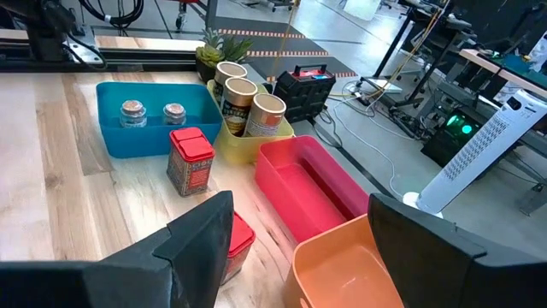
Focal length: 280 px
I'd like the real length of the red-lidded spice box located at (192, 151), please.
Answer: 0.101 m
